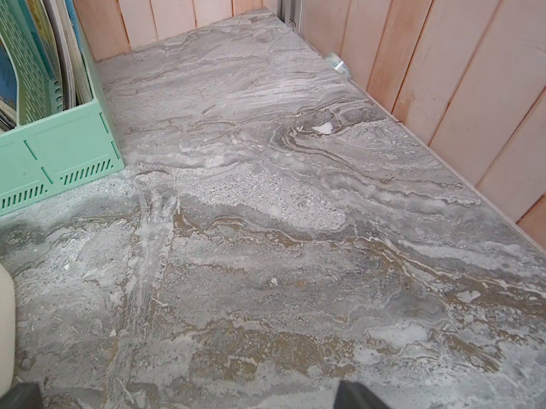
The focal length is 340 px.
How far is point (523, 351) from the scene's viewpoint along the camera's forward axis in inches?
10.86

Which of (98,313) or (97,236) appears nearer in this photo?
(98,313)

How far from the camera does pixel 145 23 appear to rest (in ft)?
1.754

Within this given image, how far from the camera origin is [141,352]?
0.253 meters

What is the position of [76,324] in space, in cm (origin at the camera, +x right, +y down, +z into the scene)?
(-17.2, 9.9, 26.2)

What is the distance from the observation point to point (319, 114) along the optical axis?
0.430 metres

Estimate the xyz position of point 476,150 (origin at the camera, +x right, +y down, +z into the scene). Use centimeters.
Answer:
(20.5, -5.2, 41.7)

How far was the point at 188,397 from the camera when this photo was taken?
0.238m

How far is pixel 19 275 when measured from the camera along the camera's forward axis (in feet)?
0.936

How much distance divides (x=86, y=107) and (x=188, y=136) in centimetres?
13.3

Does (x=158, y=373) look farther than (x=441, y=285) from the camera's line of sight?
No

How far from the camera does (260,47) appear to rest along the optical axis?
0.531 meters

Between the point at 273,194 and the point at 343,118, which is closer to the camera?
the point at 273,194

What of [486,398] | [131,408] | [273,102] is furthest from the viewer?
[273,102]

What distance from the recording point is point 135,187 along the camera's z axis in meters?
0.358

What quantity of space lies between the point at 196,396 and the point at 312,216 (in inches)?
7.16

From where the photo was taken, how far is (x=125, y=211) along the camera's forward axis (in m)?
0.337

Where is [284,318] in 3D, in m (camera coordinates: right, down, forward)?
(0.006, 0.086, 0.279)

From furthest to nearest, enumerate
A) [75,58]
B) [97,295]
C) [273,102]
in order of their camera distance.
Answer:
[273,102] → [75,58] → [97,295]

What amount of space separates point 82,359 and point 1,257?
15.3 centimetres

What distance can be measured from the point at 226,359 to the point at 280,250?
0.337 ft

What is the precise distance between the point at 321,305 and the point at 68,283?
0.758 ft

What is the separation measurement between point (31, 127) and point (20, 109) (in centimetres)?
4.5
